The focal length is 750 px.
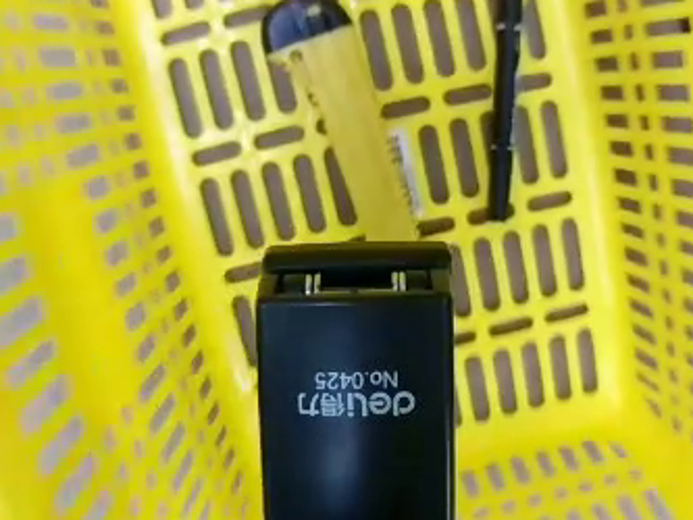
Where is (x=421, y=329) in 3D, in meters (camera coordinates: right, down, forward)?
(0.009, 0.009, 0.095)

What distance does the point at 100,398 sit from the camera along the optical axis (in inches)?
8.73

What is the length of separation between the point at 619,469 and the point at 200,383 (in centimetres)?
18.9

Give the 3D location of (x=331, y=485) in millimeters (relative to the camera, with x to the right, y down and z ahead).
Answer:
(-2, 29, 95)

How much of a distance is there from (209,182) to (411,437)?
0.248 meters

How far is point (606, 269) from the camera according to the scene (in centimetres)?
33.8

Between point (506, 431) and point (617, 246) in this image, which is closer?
point (617, 246)

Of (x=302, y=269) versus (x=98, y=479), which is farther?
(x=98, y=479)

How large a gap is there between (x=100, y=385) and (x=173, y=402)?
0.189 ft

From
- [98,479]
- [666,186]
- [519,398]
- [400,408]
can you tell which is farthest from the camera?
[519,398]

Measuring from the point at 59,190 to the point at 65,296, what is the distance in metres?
0.034

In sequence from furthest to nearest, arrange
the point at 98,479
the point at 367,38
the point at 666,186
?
the point at 367,38, the point at 666,186, the point at 98,479

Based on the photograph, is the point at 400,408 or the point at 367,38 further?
the point at 367,38

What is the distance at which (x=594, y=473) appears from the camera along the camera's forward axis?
318mm

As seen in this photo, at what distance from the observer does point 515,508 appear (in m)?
0.309

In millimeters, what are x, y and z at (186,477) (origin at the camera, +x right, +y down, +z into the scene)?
(-61, 81, 272)

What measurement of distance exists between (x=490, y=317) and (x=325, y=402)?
0.257 m

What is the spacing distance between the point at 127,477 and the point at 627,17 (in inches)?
9.64

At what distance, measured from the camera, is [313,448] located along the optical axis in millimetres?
95

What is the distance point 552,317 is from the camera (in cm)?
34.4

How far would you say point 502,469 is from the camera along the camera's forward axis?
1.100 ft

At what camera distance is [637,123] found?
0.286 m

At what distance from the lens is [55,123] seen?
9.02 inches
